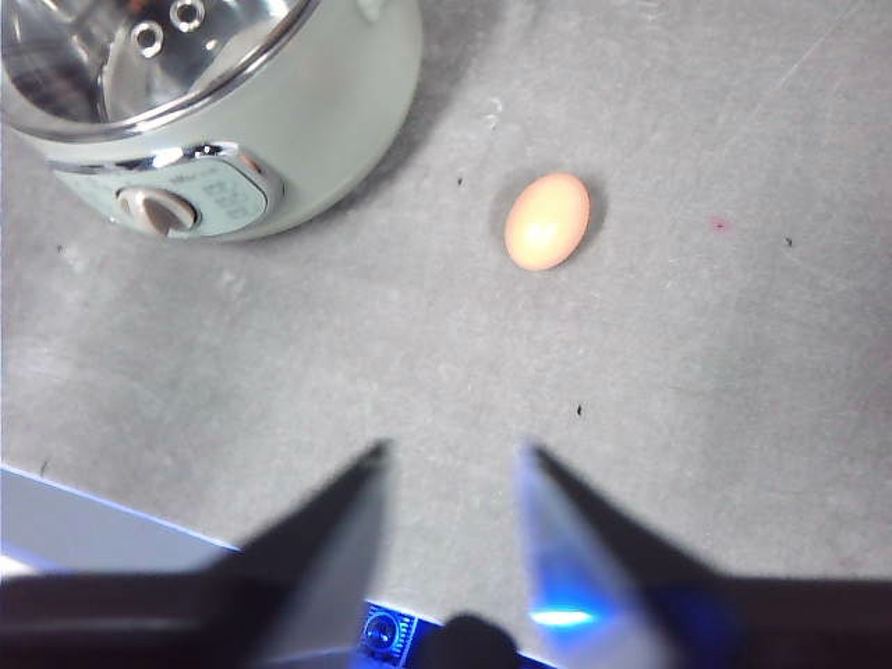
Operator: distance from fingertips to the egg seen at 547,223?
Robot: 23.9 cm
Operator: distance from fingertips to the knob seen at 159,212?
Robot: 27.4 cm
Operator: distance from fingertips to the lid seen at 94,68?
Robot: 42.8 cm
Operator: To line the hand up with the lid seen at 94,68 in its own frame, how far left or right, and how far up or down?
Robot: 24.2 cm left, 8.4 cm up
